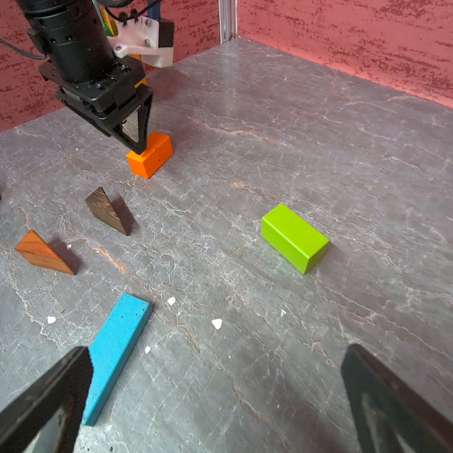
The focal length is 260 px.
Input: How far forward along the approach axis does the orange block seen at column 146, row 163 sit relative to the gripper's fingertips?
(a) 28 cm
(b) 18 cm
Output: (a)
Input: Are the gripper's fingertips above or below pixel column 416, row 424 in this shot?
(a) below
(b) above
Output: (b)
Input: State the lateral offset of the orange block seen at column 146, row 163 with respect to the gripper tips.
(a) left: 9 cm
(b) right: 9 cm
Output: (a)
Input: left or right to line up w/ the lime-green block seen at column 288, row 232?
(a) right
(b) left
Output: (a)
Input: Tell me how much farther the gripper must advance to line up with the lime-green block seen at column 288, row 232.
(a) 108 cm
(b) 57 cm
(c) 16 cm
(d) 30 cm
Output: (c)
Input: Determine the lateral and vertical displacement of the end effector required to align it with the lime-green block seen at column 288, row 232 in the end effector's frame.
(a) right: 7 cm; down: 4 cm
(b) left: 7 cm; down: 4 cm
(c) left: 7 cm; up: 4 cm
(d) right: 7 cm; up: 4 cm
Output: (a)
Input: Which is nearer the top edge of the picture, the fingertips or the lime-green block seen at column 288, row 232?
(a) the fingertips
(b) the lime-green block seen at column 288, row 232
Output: (b)
